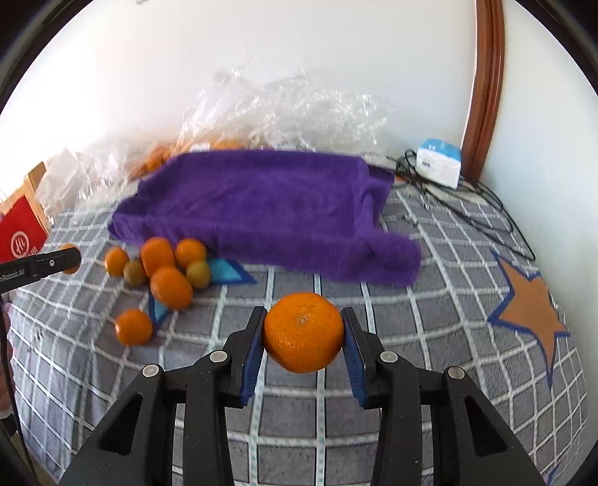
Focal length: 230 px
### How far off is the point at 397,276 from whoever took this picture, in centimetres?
20cm.

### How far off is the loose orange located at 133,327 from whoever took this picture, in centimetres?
14cm.

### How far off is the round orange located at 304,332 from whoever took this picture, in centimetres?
9cm.

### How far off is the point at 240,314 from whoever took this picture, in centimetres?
18cm.

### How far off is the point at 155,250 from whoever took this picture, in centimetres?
19cm.

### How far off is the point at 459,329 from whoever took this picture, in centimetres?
15cm.

